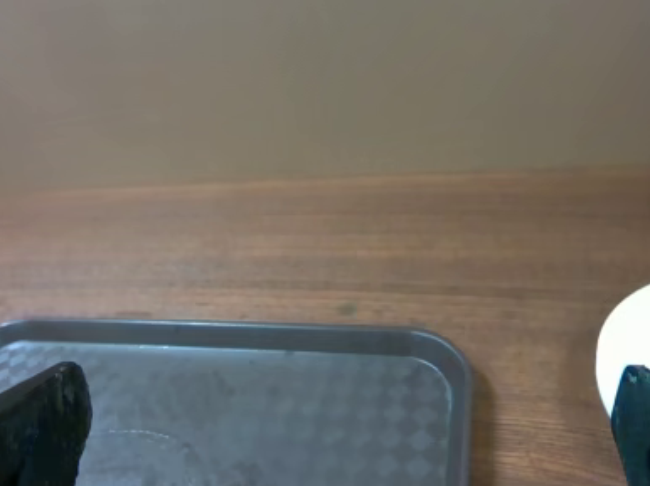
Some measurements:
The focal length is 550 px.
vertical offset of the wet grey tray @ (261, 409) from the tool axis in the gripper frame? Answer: down 0.20 meters
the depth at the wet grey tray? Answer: 0.34 meters
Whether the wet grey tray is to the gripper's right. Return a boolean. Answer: false
